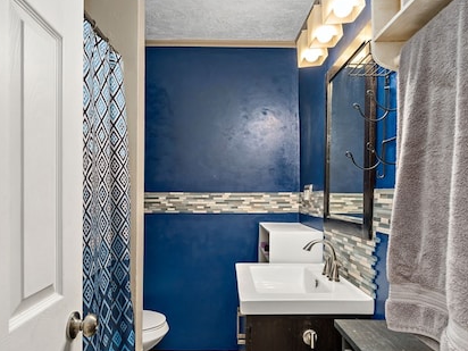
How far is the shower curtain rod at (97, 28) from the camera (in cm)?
149.5
